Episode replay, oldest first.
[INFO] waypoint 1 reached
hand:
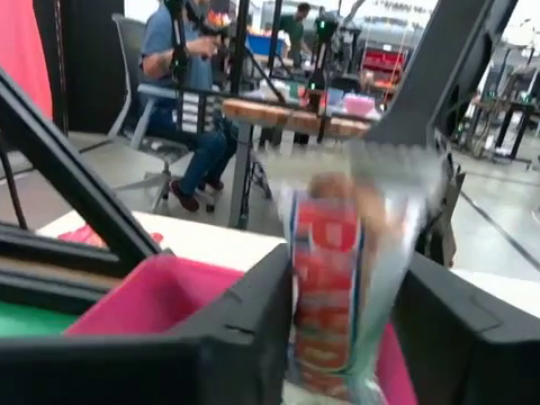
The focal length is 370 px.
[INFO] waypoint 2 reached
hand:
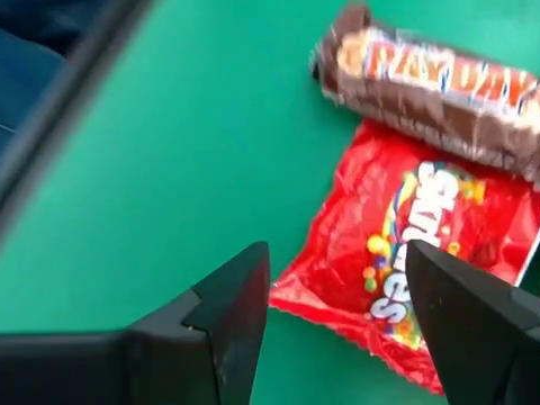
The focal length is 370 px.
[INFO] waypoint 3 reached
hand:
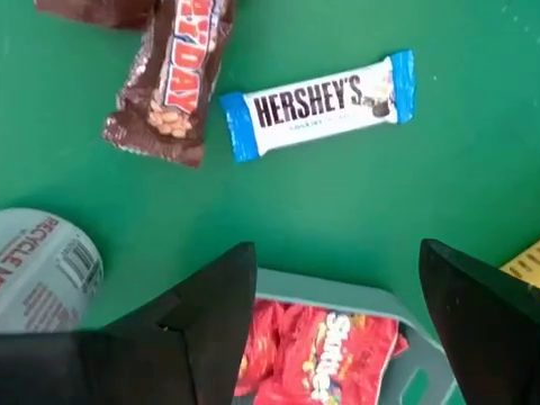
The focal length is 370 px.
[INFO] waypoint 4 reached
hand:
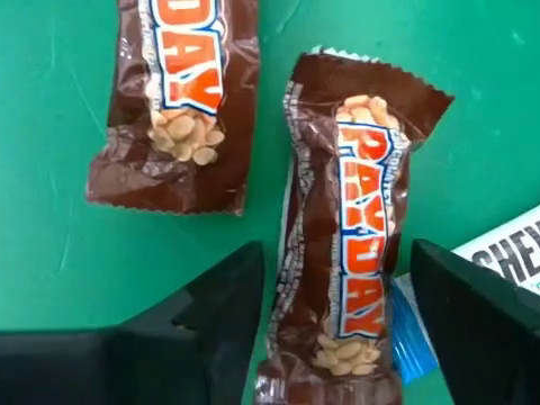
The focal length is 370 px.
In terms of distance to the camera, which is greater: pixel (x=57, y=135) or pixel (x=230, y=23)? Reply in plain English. In this photo, of pixel (x=57, y=135) and pixel (x=230, y=23), the more distant one is pixel (x=57, y=135).
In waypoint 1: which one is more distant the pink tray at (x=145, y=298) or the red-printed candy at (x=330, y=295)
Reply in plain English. Checking the pink tray at (x=145, y=298) against the red-printed candy at (x=330, y=295), the farther from the camera turns out to be the pink tray.
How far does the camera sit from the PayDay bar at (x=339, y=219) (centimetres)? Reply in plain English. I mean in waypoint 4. Measured from the camera, the PayDay bar at (x=339, y=219) is 8.3 centimetres away.
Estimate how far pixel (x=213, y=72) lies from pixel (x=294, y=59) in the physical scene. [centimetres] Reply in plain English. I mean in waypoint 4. The distance of pixel (x=294, y=59) from pixel (x=213, y=72) is about 3.4 centimetres.
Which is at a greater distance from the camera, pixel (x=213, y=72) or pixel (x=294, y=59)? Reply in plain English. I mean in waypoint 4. Between pixel (x=213, y=72) and pixel (x=294, y=59), the object deeper in the scene is pixel (x=294, y=59).
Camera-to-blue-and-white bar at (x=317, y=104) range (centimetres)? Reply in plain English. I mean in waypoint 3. The camera sees the blue-and-white bar at (x=317, y=104) at a depth of 17.3 centimetres.
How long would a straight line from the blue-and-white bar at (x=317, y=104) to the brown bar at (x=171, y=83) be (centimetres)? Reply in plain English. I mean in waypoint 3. The brown bar at (x=171, y=83) lies at a distance from the blue-and-white bar at (x=317, y=104) of about 6.6 centimetres.
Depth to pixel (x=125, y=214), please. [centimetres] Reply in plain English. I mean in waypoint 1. The z-distance from the camera to pixel (x=125, y=214) is 27.9 centimetres.
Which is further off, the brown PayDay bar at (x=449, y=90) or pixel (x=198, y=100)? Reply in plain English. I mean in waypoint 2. Of the two, the brown PayDay bar at (x=449, y=90) and pixel (x=198, y=100), the farther is pixel (x=198, y=100).
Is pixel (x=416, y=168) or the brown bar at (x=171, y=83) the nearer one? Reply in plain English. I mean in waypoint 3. Of pixel (x=416, y=168) and the brown bar at (x=171, y=83), the camera is closer to the brown bar at (x=171, y=83).
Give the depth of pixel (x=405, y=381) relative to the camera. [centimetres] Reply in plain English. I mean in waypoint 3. The distance from the camera to pixel (x=405, y=381) is 22.0 centimetres.
